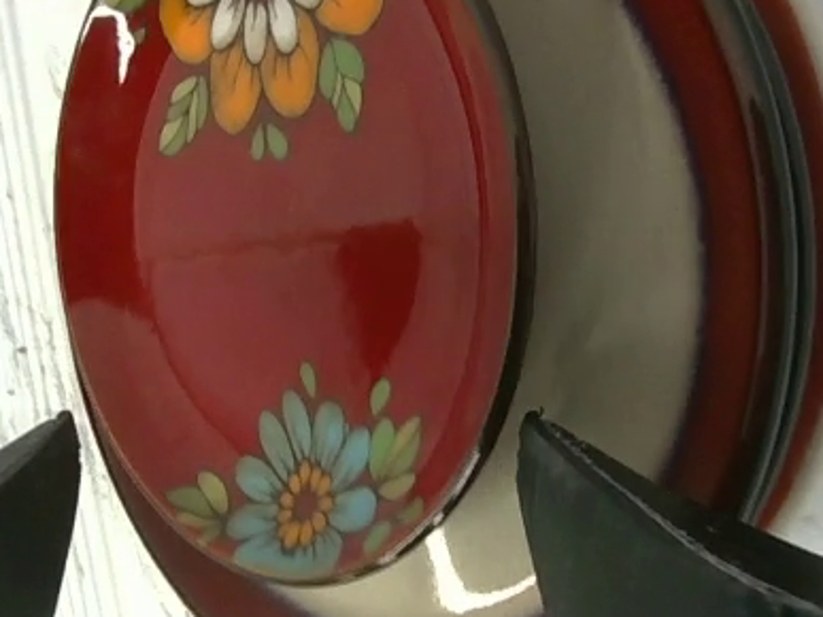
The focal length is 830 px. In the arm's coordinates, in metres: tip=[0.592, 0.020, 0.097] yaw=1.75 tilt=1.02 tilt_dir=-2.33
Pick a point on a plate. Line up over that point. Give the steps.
Plate: at (675, 352)
Spot straight below the gripper: (394, 414)
Offset right in the picture ≈ 0.054 m
Offset up in the picture ≈ 0.017 m
Picture right, in the arm's axes = (cos(yaw), sin(yaw)) = (cos(1.75), sin(1.75)) = (-0.178, 0.984)
Picture up, in the arm's axes = (-sin(yaw), cos(yaw)) = (-0.984, -0.178)
Move = offset right × picture right + offset up × picture up = 0.054 × (-0.178, 0.984) + 0.017 × (-0.984, -0.178) = (-0.026, 0.050) m
Target = tip + move = (0.592, 0.020) + (-0.026, 0.050) = (0.566, 0.070) m
Length of the move = √((-0.026)² + 0.050²) = 0.056 m
Lined up before moving (within 0.02 m)? 0.056 ≥ 0.02, so no
